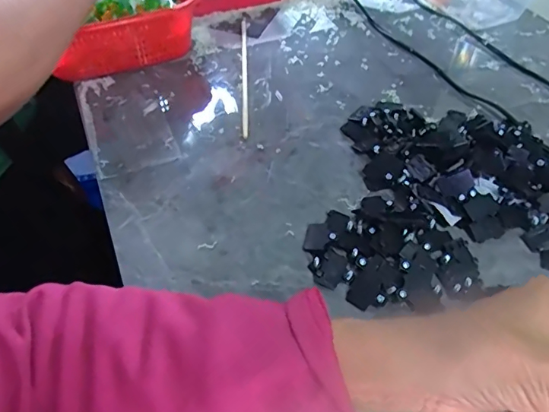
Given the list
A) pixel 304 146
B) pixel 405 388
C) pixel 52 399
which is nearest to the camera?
pixel 405 388

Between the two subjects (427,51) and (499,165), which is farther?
(427,51)

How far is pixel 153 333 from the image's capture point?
23.0 centimetres

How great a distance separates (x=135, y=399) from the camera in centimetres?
22.4

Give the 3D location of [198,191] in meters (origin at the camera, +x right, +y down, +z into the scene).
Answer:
(-0.061, -0.011, 0.371)

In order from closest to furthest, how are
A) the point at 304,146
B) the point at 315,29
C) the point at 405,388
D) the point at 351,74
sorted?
the point at 405,388
the point at 304,146
the point at 351,74
the point at 315,29

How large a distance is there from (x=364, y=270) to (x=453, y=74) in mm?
263

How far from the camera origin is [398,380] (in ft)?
0.694

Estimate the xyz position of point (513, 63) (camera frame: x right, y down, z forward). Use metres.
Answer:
(0.249, -0.148, 0.488)

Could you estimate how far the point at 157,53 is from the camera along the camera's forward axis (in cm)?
46.0

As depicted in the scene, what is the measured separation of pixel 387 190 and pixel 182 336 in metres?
0.213

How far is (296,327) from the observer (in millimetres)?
222

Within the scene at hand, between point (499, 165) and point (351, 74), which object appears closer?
point (499, 165)

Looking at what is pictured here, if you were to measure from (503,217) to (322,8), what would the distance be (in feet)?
1.090

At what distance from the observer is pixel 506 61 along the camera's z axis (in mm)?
488

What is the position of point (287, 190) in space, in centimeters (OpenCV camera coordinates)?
(1.1, -1.2, 37.0)

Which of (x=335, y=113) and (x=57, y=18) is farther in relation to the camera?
(x=335, y=113)

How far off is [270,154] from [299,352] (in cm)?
21.5

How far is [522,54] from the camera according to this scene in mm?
499

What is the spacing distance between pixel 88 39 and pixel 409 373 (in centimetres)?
38.7

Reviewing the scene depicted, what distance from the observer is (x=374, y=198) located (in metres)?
0.367

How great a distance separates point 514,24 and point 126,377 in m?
0.546

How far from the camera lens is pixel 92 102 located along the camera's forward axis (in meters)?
0.438
